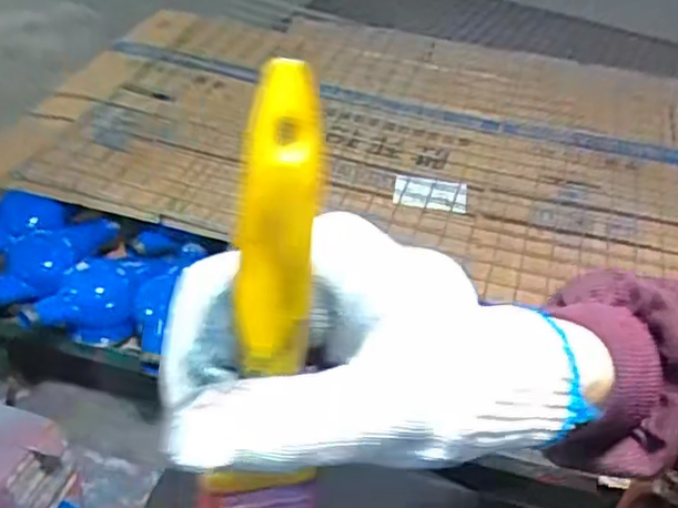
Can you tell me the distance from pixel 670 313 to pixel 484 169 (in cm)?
82.6

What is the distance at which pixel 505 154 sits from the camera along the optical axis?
44.95 inches

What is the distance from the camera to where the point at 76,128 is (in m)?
1.079

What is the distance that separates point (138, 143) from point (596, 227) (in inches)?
25.93

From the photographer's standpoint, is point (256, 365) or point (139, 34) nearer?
point (256, 365)

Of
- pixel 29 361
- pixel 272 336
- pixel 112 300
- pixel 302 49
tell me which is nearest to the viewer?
pixel 272 336

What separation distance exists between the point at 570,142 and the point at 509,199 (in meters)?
0.234

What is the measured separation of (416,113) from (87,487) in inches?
30.95

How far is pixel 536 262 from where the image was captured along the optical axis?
92.0 centimetres

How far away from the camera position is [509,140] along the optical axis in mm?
1184

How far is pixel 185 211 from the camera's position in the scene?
0.946 meters

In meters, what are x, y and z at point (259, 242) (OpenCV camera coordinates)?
(-0.019, -0.002, 0.174)

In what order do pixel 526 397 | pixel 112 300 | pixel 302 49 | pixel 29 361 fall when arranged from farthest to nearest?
1. pixel 302 49
2. pixel 29 361
3. pixel 112 300
4. pixel 526 397

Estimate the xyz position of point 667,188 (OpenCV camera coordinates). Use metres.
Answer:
(0.510, -0.102, 1.093)

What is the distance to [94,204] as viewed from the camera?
0.946 meters

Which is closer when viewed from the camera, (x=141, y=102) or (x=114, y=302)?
(x=114, y=302)

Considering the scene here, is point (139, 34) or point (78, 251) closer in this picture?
point (78, 251)

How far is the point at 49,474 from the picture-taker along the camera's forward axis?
610 mm

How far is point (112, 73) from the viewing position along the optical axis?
4.018ft

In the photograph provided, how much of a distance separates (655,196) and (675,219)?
2.44 inches

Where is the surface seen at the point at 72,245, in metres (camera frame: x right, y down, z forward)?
(-0.326, -0.007, 0.926)

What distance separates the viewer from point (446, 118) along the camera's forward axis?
48.75 inches
